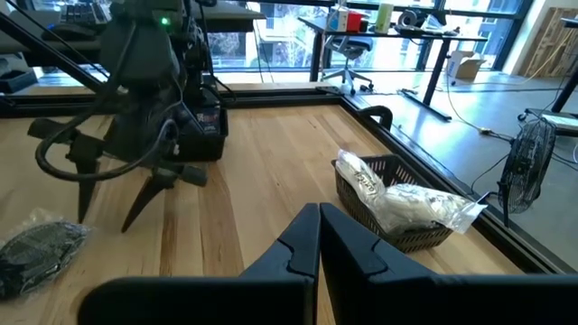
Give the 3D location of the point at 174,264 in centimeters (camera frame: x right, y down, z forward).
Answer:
(-12.9, 11.0, 31.4)

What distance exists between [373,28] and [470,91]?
212.5 cm

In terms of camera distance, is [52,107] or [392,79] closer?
[52,107]

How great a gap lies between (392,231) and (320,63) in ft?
8.369

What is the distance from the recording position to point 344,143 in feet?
1.906

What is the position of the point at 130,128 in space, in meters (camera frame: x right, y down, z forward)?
(-0.162, -0.033, 0.288)

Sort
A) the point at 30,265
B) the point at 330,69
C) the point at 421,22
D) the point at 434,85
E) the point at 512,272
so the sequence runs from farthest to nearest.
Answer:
the point at 330,69 > the point at 434,85 > the point at 421,22 > the point at 512,272 > the point at 30,265

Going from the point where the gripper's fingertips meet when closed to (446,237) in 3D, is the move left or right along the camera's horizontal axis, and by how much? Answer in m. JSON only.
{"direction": "right", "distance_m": 0.174}

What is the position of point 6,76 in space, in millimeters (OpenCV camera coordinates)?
(-2427, -721, 2450)

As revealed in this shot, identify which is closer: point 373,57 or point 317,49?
point 317,49

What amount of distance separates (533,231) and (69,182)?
6.899 ft

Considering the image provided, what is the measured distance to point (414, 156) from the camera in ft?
1.725

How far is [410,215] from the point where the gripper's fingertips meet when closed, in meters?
0.240

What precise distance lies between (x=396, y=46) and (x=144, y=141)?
3.889 m

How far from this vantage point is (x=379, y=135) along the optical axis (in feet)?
1.996

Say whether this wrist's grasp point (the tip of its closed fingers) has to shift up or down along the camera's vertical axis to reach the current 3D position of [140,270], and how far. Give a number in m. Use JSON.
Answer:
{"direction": "down", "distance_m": 0.095}

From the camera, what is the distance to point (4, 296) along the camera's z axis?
0.266 m

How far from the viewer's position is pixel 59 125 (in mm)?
294

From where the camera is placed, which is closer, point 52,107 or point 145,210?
point 145,210

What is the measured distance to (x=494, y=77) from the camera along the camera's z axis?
445.8 centimetres

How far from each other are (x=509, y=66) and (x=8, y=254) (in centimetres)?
566.9

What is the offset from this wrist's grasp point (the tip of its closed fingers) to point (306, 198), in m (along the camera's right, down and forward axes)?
(0.007, 0.034, 0.320)

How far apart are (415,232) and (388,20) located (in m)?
2.336

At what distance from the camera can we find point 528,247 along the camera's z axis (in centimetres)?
35.8

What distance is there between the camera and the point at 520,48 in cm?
422.4

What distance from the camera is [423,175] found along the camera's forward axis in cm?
49.2

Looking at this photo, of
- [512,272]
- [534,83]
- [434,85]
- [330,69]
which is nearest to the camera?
[512,272]
